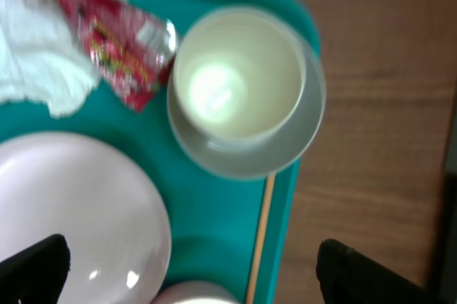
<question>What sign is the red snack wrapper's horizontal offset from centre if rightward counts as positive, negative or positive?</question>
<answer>negative</answer>
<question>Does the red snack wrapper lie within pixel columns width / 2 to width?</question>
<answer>no</answer>
